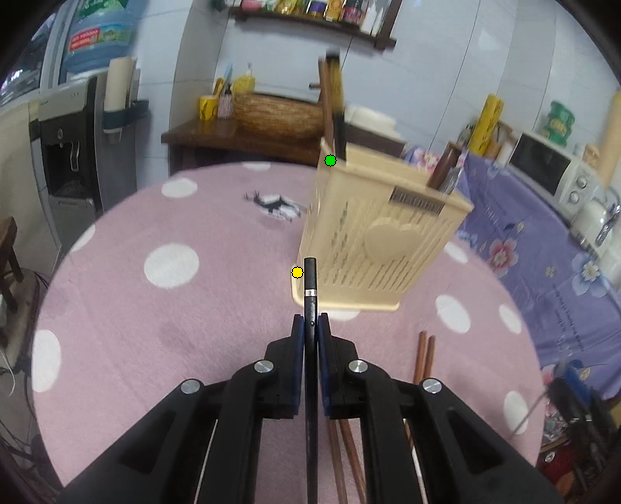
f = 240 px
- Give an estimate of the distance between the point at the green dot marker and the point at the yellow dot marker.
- about 14.1 centimetres
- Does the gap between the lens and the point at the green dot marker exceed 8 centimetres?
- yes
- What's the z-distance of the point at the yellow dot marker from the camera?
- about 26.4 centimetres
